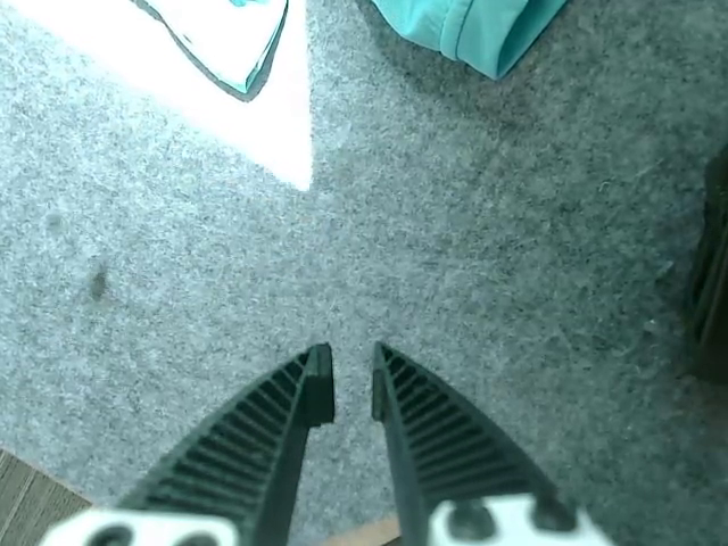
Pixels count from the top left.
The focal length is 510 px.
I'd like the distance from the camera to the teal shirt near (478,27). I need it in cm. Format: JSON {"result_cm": 19.6}
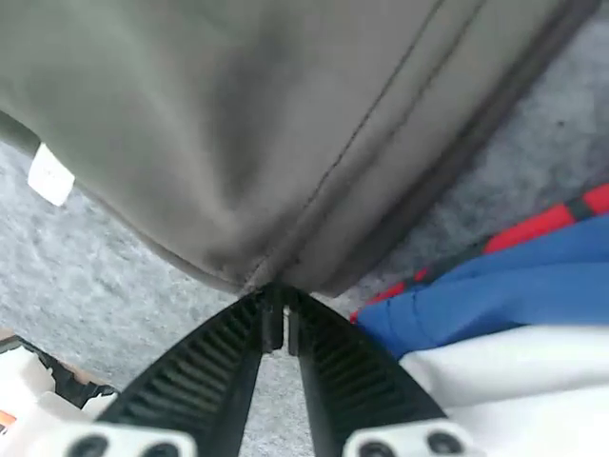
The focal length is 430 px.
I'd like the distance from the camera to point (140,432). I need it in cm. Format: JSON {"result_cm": 7.4}
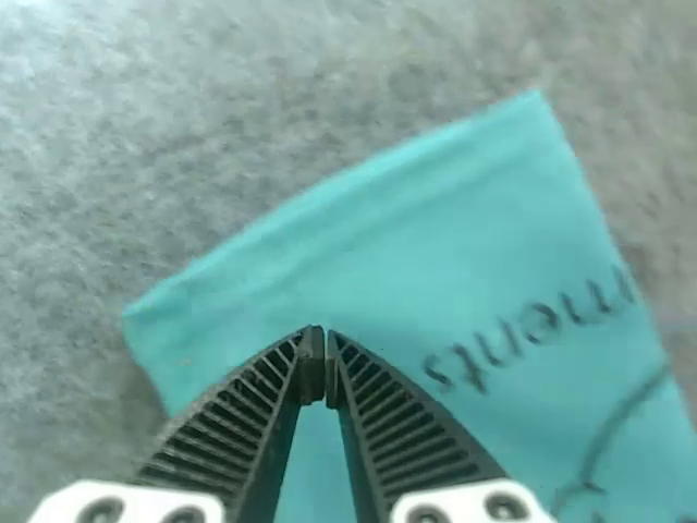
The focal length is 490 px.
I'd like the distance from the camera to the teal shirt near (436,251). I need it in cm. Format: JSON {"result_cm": 15.7}
